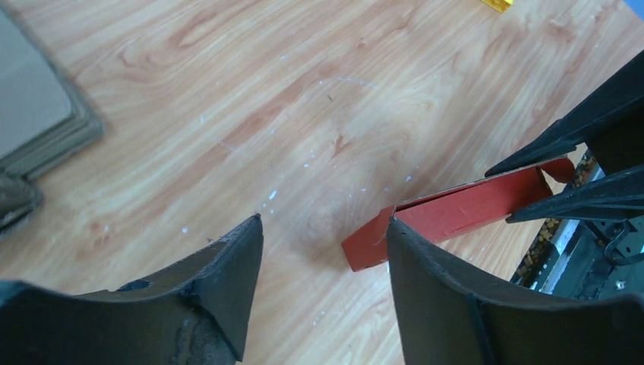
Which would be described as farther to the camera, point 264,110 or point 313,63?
point 313,63

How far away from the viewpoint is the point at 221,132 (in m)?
0.266

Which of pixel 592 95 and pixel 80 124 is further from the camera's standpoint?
pixel 80 124

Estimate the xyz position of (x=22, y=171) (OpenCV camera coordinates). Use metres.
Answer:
(-0.190, -0.009, 0.201)

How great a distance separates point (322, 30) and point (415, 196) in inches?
7.23

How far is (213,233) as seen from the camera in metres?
0.245

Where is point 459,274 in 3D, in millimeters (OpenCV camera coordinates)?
(34, 23, 85)

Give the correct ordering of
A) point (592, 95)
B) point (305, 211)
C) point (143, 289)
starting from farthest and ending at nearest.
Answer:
point (305, 211), point (592, 95), point (143, 289)

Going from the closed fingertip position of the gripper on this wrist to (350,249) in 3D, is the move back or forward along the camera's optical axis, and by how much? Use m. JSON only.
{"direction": "forward", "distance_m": 0.102}

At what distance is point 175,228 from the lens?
0.239m

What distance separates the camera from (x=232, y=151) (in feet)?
0.868

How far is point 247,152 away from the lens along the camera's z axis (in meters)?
0.268

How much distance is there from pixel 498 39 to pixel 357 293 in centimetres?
33.8

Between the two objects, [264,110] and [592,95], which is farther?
[264,110]

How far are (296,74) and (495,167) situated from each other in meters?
0.184

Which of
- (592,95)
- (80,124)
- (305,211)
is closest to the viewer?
(592,95)

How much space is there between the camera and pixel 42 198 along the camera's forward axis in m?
0.219

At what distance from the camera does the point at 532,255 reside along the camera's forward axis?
1.090 ft

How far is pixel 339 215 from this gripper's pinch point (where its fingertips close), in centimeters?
12.8

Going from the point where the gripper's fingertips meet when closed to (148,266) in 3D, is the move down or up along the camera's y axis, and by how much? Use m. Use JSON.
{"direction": "down", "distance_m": 0.039}

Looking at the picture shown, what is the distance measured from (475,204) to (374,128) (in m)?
0.137

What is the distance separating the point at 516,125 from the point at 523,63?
3.51 inches

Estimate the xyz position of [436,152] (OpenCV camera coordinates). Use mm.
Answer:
(106, -32, 320)

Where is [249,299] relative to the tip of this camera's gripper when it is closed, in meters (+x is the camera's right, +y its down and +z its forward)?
(-0.028, 0.025, -0.028)

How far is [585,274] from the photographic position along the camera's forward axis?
13.21 inches

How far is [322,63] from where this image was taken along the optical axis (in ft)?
1.014

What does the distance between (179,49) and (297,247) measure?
19.1 cm
